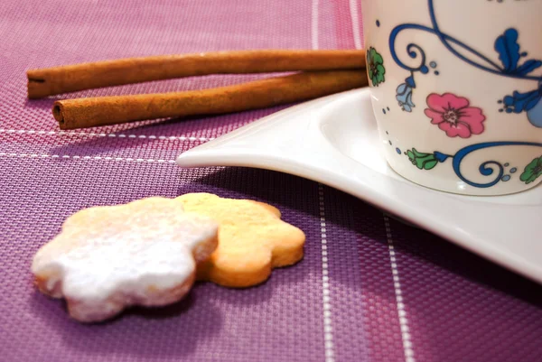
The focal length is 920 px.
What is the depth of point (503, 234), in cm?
24.2
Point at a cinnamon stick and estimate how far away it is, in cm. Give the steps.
Pixel: (183, 69)
Opposite edges: (29, 79), (362, 55)
Apparent size = √((362 − 29)² + (79 − 55)²) = 334 px
Real size ≈ 12.6 cm
Distance from the camera = focal length × real size ÷ apparent size = 920 × 12.6 ÷ 334 = 34.7 cm
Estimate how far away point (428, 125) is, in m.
0.26
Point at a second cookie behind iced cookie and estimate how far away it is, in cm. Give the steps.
Pixel: (245, 240)
Opposite edges: (176, 199), (293, 264)
Apparent size = √((293 − 176)² + (264 − 199)²) = 134 px
Real size ≈ 3.6 cm
Distance from the camera = focal length × real size ÷ apparent size = 920 × 3.6 ÷ 134 = 24.7 cm
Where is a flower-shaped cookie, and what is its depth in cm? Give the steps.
Pixel: (124, 256)
Opposite edges: (37, 280), (216, 233)
Apparent size = √((216 − 37)² + (280 − 233)²) = 185 px
Real size ≈ 4.7 cm
Distance from the camera = focal length × real size ÷ apparent size = 920 × 4.7 ÷ 185 = 23.4 cm
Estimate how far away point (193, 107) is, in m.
0.34
